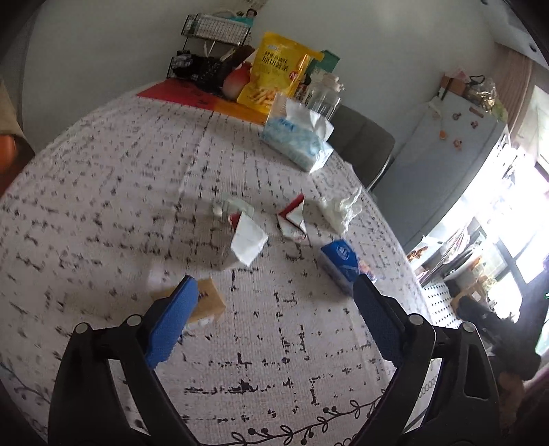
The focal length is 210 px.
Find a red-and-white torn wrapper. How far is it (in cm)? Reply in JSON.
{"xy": [290, 219], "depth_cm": 26.6}
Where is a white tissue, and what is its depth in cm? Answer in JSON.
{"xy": [338, 211], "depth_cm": 28.9}
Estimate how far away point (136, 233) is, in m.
0.167
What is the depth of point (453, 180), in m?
0.822
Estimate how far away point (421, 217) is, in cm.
100.7
